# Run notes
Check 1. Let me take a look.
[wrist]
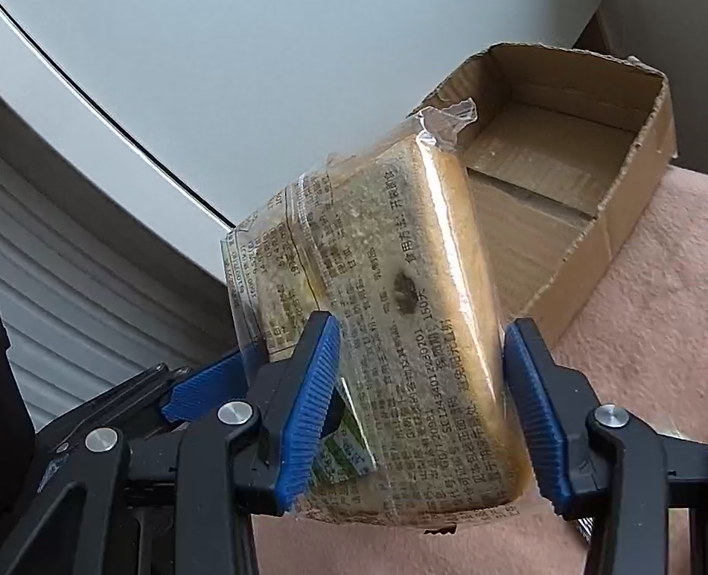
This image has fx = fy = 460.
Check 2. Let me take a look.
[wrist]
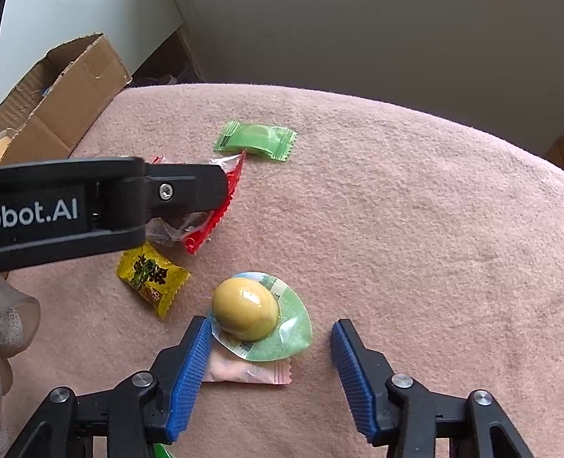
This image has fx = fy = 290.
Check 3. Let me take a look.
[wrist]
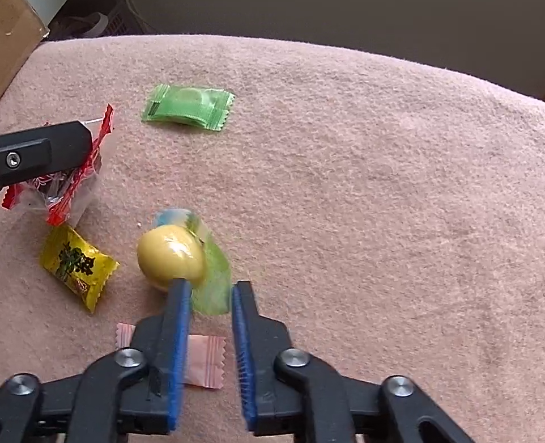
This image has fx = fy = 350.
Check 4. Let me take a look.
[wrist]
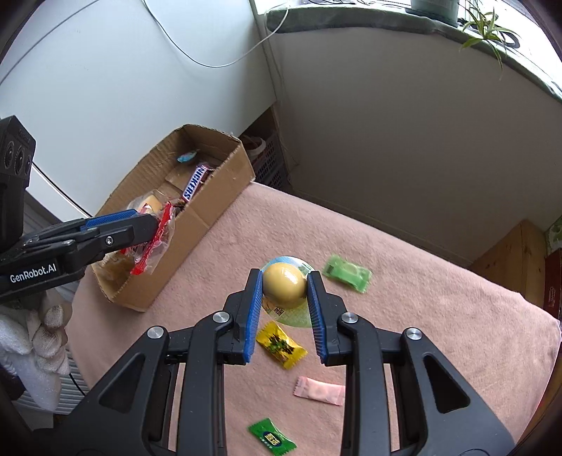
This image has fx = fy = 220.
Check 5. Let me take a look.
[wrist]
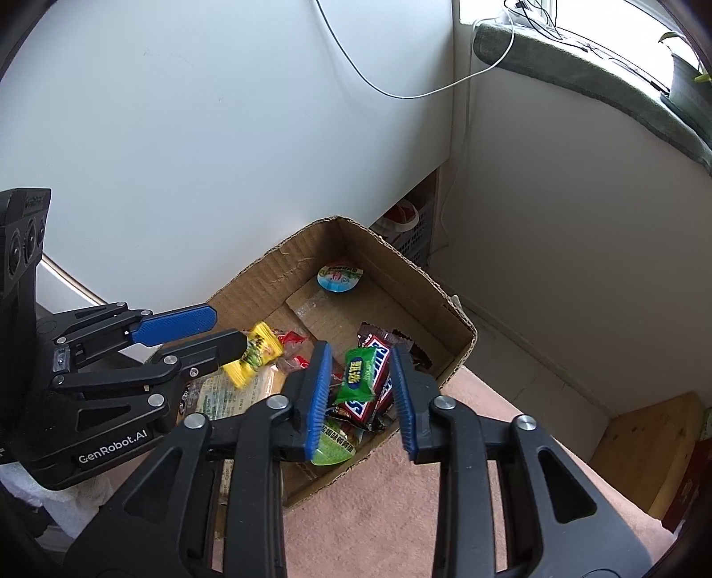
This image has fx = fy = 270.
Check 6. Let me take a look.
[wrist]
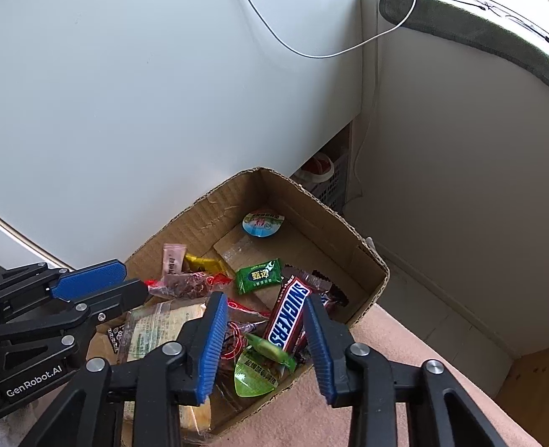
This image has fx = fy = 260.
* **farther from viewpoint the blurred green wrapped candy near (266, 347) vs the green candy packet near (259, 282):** green candy packet
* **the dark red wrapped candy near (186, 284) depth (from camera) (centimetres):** 21.4
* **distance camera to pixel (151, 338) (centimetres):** 17.7
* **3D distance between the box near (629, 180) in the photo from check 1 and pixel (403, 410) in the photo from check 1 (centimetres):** 18.1
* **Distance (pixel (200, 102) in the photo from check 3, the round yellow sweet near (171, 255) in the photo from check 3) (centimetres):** 8.7
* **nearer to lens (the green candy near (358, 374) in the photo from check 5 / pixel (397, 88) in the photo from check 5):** green candy near (358, 374) in the photo from check 5
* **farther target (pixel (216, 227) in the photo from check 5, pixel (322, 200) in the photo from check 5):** pixel (322, 200) in the photo from check 5
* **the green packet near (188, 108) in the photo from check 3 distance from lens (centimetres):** 16.8
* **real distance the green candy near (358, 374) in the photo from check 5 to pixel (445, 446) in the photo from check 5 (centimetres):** 12.1
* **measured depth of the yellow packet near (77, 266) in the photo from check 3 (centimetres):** 14.1
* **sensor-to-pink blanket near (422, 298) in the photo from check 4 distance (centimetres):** 17.9
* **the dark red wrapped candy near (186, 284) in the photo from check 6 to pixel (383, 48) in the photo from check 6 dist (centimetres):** 52.5
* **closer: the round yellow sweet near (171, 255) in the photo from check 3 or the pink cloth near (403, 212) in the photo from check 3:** round yellow sweet
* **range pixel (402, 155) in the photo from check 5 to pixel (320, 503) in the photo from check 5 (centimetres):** 48.6
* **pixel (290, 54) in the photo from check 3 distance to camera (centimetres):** 17.9
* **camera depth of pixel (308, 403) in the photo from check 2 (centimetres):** 11.0
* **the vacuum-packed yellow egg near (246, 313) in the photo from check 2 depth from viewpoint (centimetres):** 11.3
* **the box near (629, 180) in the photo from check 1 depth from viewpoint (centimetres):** 20.4
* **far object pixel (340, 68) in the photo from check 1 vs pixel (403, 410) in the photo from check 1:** pixel (340, 68) in the photo from check 1
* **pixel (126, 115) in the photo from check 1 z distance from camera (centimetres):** 28.0
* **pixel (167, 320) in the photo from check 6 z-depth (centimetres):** 18.7
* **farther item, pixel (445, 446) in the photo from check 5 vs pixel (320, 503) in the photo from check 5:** pixel (320, 503) in the photo from check 5
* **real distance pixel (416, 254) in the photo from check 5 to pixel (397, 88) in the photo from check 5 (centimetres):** 54.7
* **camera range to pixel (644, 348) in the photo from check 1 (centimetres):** 21.1
